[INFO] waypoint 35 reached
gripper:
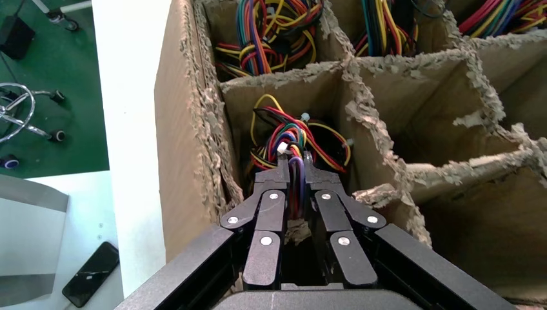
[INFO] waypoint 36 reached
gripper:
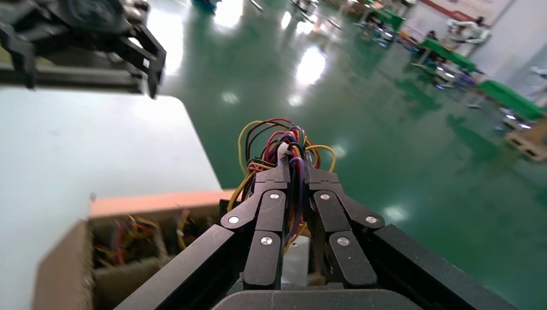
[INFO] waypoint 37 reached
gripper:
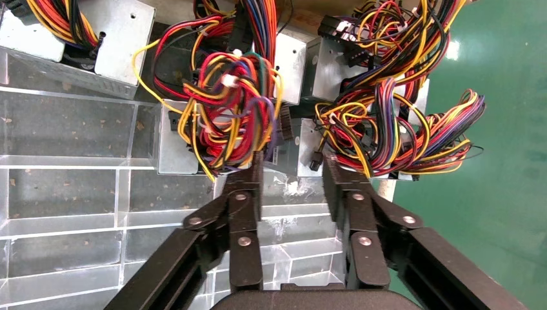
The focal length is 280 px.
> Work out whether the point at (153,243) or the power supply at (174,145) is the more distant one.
point at (153,243)
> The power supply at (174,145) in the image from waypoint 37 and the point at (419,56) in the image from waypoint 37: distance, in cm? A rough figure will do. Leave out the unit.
24
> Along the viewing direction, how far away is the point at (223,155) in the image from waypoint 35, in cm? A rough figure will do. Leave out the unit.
16
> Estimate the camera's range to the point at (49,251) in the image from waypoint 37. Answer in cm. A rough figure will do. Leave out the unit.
33
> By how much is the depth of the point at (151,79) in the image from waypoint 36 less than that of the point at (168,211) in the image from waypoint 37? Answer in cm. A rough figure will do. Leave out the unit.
6
